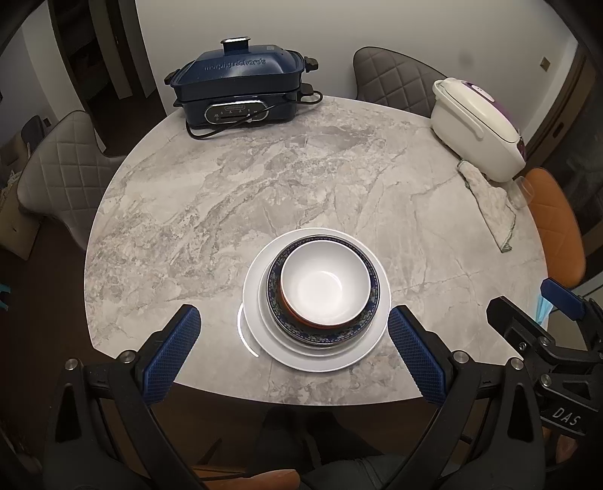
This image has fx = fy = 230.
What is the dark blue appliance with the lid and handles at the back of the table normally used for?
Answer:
Cooking food
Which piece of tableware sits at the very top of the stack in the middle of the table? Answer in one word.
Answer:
Bowl
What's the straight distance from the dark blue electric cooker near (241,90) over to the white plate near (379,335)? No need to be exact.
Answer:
about 0.56 m
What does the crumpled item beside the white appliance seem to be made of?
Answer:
It seems to be made of fabric.
